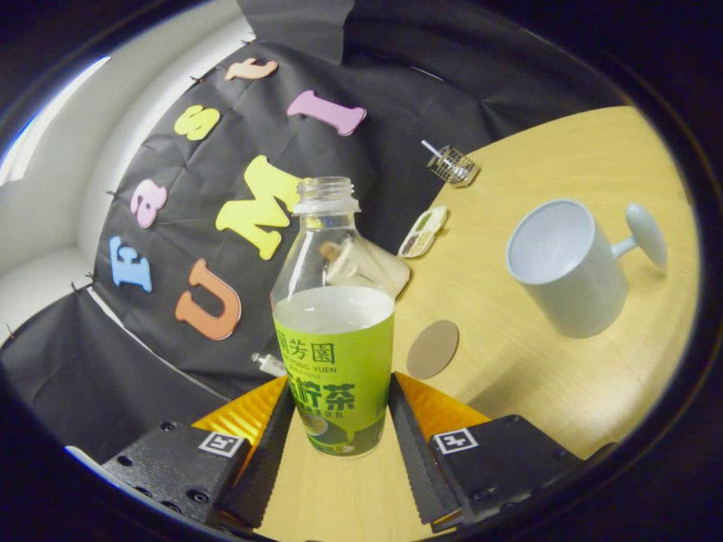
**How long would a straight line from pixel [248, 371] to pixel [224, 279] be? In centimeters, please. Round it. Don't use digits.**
forty-four centimetres

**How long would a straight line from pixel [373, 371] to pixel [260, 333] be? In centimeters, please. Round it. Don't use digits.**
eighty-seven centimetres

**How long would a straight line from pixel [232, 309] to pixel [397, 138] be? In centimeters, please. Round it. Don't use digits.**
ninety-five centimetres

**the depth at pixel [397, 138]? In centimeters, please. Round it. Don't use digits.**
seventy-three centimetres

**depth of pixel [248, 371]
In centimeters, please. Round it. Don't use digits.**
eighty-three centimetres

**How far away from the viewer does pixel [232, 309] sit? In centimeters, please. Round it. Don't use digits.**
eighty-three centimetres

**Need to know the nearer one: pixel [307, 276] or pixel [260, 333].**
pixel [307, 276]

